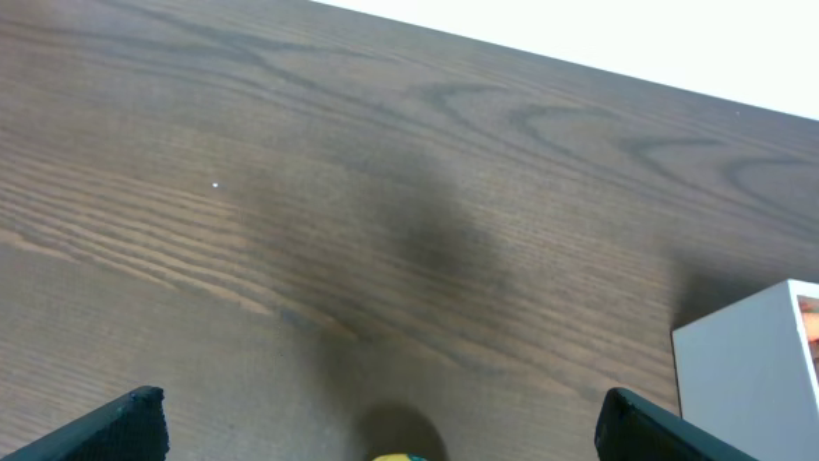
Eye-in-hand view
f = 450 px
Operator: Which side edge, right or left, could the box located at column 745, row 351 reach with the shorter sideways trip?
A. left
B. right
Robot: B. right
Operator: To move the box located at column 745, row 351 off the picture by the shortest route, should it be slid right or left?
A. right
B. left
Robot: A. right
